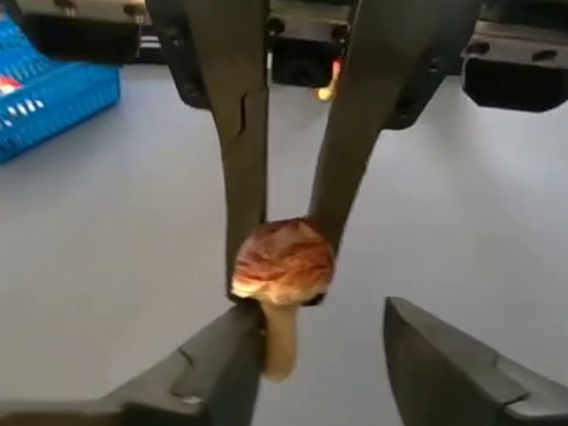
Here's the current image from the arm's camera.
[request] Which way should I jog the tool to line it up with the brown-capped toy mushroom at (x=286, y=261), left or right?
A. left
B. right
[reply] A
